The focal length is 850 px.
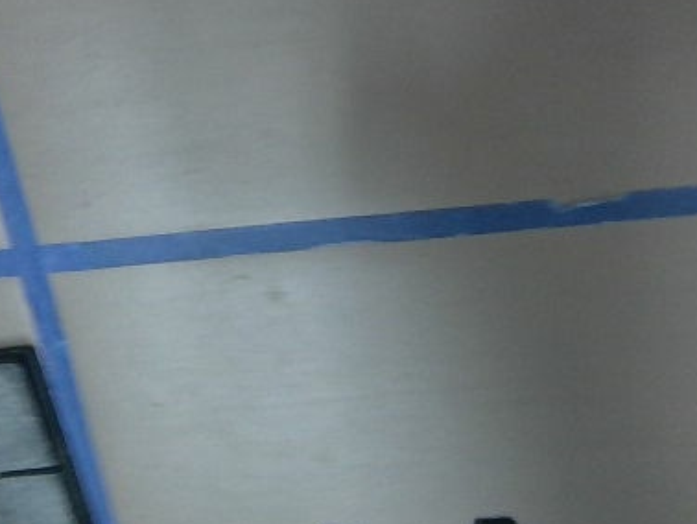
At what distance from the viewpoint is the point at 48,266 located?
0.254m

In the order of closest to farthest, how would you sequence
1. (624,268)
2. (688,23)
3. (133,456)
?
(688,23) < (624,268) < (133,456)

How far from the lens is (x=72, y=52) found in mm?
233

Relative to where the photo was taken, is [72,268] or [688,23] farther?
[72,268]

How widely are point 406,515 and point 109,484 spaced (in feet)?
0.318

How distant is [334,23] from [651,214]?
10.4cm

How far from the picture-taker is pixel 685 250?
0.811ft

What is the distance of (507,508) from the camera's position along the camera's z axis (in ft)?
0.906

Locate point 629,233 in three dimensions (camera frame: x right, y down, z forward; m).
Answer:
(0.081, -0.008, 0.246)

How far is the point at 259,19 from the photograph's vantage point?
0.229 meters

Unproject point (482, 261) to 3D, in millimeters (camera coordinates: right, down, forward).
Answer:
(39, 0, 250)

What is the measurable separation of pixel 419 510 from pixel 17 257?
0.487 ft

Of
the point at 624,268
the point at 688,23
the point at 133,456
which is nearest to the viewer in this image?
the point at 688,23

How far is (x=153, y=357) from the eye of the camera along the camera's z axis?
0.862 feet

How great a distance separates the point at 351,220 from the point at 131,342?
78 millimetres

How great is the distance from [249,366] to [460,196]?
82mm

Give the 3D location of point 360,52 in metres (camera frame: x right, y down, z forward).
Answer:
(0.003, -0.057, 0.231)

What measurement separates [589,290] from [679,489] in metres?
0.075

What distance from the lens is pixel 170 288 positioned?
0.256 m

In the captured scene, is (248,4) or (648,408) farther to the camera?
(648,408)

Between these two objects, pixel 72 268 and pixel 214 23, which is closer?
pixel 214 23

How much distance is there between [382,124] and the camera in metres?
0.237

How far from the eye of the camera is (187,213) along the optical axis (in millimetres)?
248
